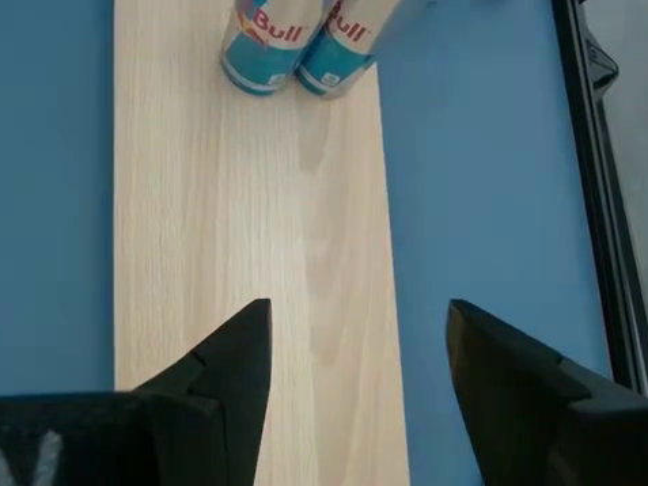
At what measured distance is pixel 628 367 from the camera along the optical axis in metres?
0.463

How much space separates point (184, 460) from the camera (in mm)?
51

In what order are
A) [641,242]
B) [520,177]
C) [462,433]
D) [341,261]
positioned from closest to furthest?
[341,261] → [462,433] → [520,177] → [641,242]

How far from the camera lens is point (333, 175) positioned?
333 millimetres

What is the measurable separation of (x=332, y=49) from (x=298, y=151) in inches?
2.95

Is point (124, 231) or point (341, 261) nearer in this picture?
point (124, 231)

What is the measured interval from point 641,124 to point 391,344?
2.105 metres

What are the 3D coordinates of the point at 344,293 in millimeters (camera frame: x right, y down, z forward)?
(15, 37, 322)

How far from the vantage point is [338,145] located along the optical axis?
33.8 centimetres

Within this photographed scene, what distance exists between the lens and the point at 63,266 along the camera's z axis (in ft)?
0.958

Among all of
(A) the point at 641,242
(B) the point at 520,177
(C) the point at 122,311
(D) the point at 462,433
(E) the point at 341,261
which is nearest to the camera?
(C) the point at 122,311

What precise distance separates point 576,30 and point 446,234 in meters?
0.314

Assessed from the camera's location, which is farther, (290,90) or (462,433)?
(462,433)

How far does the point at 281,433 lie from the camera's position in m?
0.292

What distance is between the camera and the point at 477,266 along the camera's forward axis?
0.421m

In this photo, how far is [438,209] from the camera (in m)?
0.413

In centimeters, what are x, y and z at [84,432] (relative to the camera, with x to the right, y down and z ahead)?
(-2.0, 1.6, 3.7)

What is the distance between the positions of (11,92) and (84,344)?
0.177m

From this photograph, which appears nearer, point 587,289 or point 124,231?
point 124,231

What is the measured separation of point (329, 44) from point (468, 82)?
22.8 centimetres

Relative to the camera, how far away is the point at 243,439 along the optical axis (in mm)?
77

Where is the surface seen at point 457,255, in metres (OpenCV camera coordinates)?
(0.124, 0.012, 0.414)

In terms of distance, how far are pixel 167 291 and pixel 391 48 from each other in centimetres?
30.6
